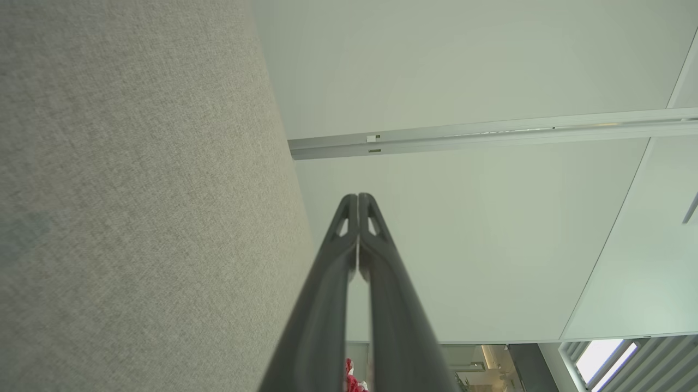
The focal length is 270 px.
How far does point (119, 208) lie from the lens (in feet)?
0.463

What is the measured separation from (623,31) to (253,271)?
2.598ft

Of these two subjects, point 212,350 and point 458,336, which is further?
point 458,336

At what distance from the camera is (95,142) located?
13.0cm

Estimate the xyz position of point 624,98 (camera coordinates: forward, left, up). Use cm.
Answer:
(55.4, -60.6, 19.8)

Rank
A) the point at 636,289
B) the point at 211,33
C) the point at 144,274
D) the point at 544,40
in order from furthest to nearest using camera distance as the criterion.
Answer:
1. the point at 636,289
2. the point at 544,40
3. the point at 211,33
4. the point at 144,274

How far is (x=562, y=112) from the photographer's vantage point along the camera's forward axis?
0.593 meters

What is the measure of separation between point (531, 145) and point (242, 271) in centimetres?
69.9

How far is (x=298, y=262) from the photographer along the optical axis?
402 mm

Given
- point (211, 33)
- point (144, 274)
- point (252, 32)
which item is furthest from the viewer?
point (252, 32)

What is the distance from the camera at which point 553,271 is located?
84.5cm

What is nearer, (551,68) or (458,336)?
(551,68)

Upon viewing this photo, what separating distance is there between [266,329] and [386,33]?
0.608 meters

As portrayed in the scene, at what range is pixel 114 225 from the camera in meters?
0.138

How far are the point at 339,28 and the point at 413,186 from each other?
444mm

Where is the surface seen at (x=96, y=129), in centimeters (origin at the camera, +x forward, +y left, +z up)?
(13.0, 12.9, 3.0)

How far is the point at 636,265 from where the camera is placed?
32.28 inches

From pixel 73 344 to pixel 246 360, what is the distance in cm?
16.4

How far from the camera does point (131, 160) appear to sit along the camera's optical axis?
0.489 feet

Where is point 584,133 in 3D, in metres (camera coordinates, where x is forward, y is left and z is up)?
(0.608, -0.556, 0.129)

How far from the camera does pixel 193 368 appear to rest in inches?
7.30

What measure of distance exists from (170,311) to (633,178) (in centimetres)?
97.6

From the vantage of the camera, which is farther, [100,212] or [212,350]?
[212,350]
